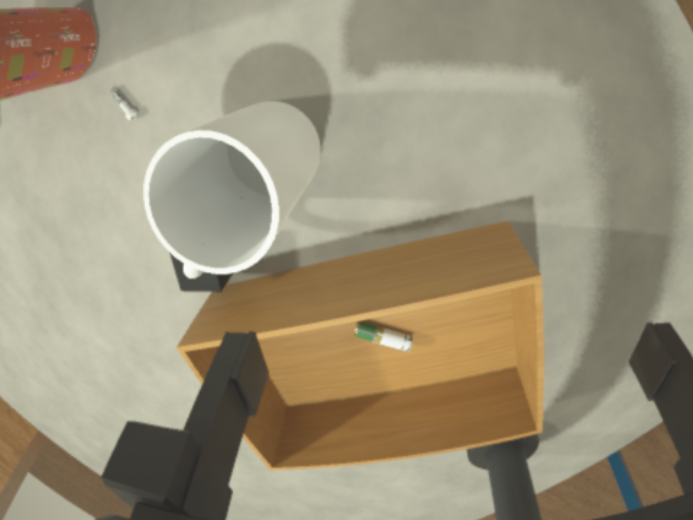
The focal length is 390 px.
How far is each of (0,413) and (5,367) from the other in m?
0.731

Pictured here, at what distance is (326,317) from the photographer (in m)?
0.250

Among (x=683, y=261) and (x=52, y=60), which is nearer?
(x=52, y=60)

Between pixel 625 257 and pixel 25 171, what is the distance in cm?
59.4

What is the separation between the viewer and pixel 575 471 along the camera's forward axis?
45.8 centimetres

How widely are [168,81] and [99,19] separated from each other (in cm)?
9.4

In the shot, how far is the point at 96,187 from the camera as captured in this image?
311 mm

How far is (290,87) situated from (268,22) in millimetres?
51

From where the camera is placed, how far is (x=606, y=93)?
0.746 feet

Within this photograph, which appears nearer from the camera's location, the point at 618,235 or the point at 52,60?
the point at 52,60

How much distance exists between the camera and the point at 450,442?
0.311m

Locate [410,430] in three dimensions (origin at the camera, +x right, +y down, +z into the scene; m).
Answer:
(0.056, 0.159, 0.337)

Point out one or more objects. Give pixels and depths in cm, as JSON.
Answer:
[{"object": "can", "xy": [26, 57], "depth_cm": 17.8}, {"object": "battery", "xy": [384, 336], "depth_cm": 33.5}, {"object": "mug", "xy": [226, 189], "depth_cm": 27.0}, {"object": "bolt", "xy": [123, 105], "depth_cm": 26.6}, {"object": "bin", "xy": [378, 386], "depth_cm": 38.3}]

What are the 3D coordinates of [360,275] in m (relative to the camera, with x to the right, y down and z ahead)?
(0.010, 0.011, 0.283)

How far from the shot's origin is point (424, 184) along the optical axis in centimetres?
28.2

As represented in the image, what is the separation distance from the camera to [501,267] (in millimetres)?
237

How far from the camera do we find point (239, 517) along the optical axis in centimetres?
60.7
